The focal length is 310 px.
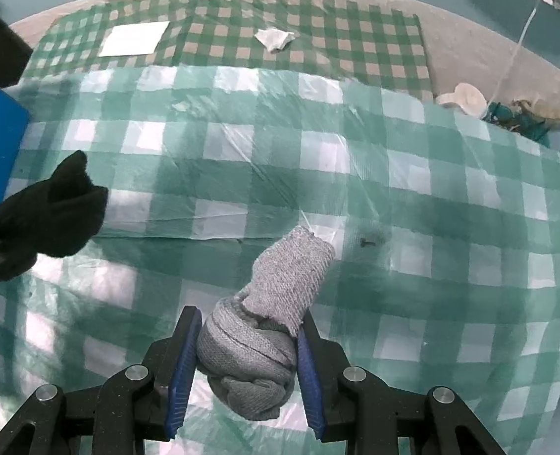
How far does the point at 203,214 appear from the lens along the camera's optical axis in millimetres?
202

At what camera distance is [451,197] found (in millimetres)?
203

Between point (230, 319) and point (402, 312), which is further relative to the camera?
point (402, 312)

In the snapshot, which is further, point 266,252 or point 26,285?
point 26,285

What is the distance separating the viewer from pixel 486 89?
0.787 meters

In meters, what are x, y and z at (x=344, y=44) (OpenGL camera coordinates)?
(0.161, 0.424, -0.611)

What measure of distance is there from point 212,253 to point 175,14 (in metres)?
0.744

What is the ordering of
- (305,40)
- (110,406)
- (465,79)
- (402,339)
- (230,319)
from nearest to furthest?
(110,406)
(230,319)
(402,339)
(305,40)
(465,79)

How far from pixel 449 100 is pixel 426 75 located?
20.3 cm

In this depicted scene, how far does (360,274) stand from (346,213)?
4.1 cm

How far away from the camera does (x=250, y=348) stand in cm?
9.5

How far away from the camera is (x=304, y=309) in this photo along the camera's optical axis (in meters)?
0.101

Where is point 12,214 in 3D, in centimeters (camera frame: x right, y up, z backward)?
(-13.0, 0.8, -10.7)

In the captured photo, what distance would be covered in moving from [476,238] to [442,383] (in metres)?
0.109

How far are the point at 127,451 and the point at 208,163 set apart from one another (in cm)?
18.9

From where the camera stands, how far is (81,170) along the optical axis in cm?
11.7

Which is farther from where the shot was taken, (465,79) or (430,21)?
(465,79)

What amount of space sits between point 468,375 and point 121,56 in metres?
0.899

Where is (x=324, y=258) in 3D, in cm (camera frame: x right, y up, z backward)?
(1.5, -1.0, -10.3)

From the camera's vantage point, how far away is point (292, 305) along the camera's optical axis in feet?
0.327

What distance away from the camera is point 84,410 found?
2.24 inches

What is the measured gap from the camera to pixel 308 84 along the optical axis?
0.218m

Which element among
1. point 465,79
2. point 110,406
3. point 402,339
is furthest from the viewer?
point 465,79
